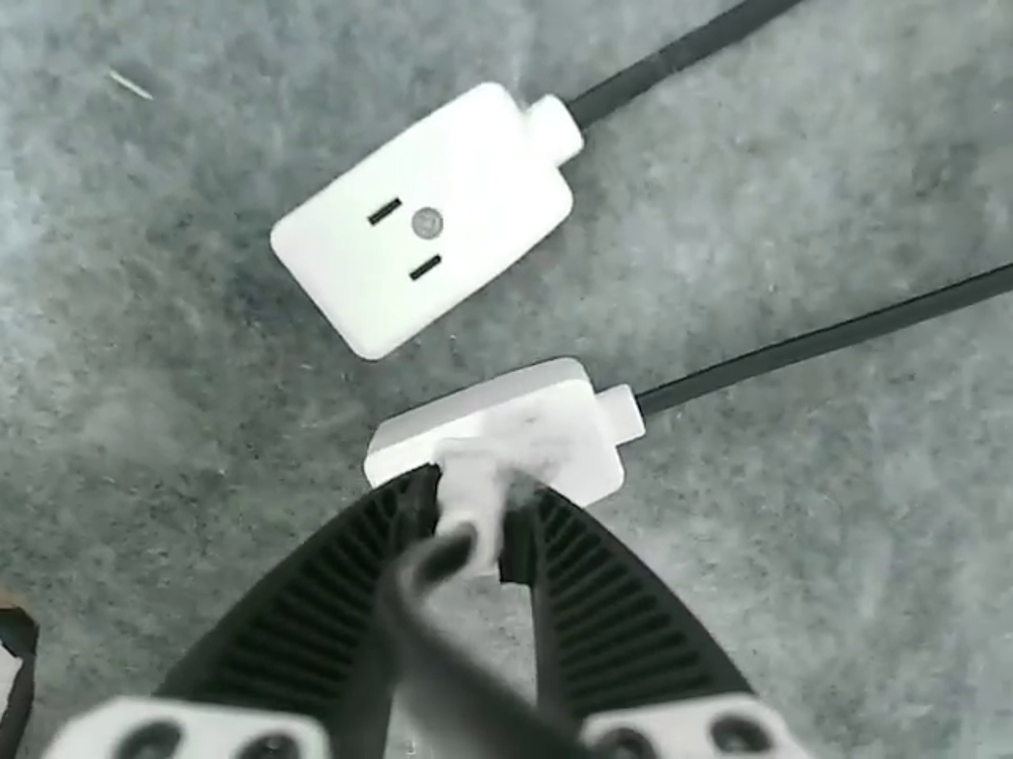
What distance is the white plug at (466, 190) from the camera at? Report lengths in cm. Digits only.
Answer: 12.7
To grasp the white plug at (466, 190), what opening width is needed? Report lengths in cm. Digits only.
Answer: 2.9
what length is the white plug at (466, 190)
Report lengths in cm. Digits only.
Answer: 5.7
